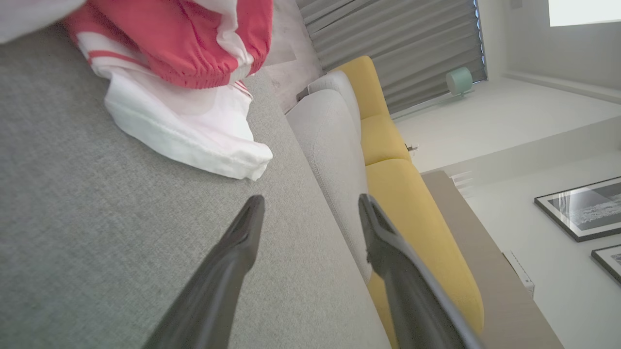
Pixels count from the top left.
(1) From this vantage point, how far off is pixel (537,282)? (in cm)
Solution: 117.7
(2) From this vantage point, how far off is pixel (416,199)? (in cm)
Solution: 121.8
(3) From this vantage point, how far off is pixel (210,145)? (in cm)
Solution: 16.7
